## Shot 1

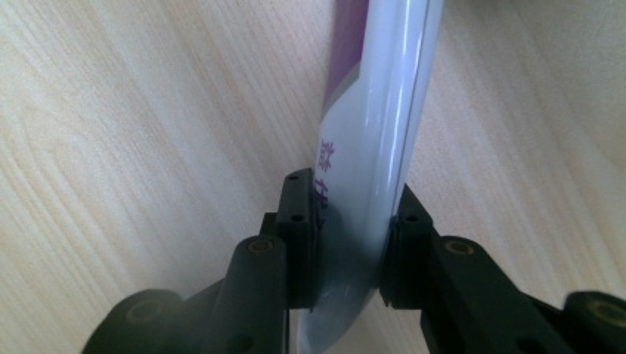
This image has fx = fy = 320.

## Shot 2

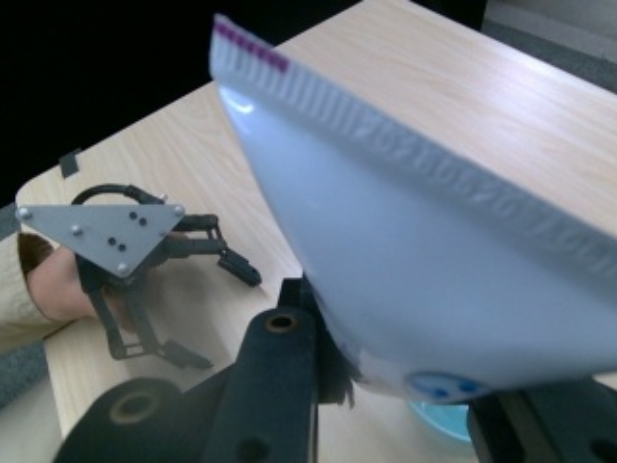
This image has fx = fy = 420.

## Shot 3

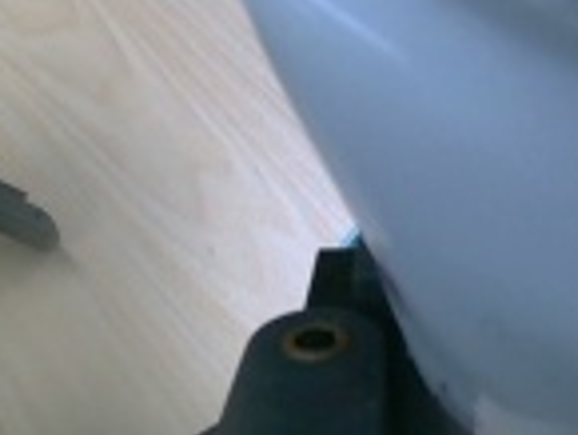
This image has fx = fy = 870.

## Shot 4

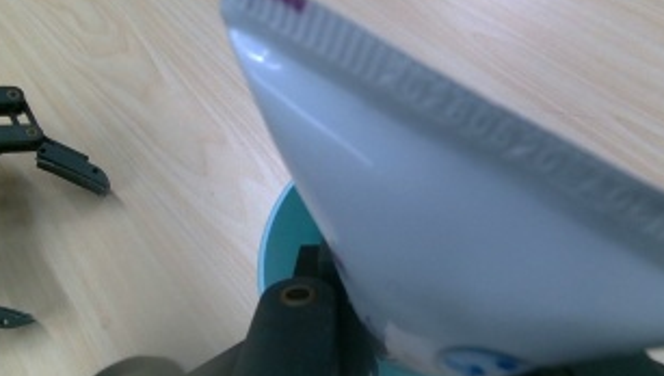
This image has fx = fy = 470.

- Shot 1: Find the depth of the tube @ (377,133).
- 7.0 cm.
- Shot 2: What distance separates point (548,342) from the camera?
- 5.0 cm.
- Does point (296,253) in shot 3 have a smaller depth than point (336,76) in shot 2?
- Yep.
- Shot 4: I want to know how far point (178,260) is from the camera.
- 26.0 cm.
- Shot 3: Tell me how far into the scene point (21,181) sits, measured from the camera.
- 38.4 cm.
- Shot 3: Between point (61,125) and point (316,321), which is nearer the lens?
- Point (316,321).
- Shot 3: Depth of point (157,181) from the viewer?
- 36.2 cm.
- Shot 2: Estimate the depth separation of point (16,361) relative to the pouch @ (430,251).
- 124.7 cm.
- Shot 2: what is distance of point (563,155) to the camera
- 38.2 cm.
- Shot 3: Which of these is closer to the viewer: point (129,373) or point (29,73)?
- Point (129,373).
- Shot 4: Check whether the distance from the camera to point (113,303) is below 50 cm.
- Yep.
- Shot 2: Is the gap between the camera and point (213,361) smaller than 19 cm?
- Nope.
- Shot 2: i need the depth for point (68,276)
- 31.4 cm.
